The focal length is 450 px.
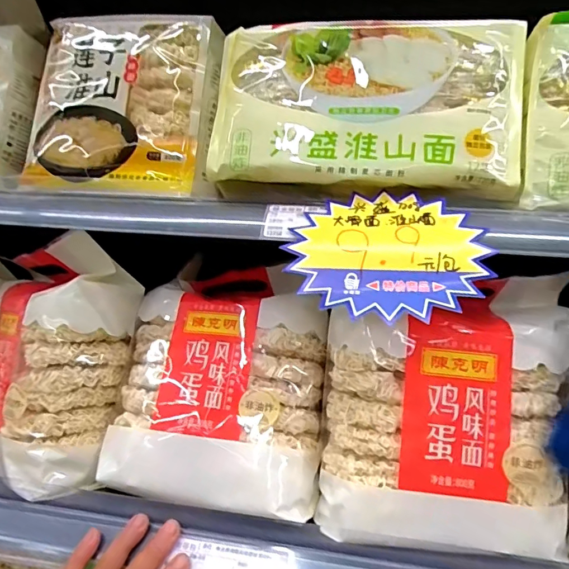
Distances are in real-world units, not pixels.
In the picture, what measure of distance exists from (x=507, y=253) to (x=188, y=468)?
300 millimetres

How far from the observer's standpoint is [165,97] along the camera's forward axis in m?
0.43

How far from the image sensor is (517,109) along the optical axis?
347mm

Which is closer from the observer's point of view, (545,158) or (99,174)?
(545,158)

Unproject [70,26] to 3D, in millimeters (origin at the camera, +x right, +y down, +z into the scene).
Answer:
(-213, -257, 446)

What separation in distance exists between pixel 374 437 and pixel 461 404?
0.233 ft

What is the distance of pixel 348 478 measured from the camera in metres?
0.35

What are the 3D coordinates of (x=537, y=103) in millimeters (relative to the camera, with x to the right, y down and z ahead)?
(197, -141, 349)

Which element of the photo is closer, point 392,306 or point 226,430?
point 392,306

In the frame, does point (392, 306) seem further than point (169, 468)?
No

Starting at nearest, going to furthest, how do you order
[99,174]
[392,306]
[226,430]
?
1. [392,306]
2. [226,430]
3. [99,174]

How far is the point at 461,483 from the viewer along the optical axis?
0.33m

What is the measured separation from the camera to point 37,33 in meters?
0.50

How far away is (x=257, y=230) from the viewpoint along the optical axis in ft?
1.15

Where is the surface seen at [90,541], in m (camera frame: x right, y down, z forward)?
(-0.148, 0.196, 0.336)

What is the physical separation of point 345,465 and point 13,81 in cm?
50.4

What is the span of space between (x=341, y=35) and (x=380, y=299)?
22.0 centimetres

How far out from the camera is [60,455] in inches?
15.01

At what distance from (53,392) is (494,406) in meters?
0.37

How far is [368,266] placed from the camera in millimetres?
317

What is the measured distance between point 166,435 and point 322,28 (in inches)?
14.22

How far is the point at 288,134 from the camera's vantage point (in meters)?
0.35

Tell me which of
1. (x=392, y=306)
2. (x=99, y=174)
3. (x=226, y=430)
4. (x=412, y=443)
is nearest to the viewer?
(x=392, y=306)
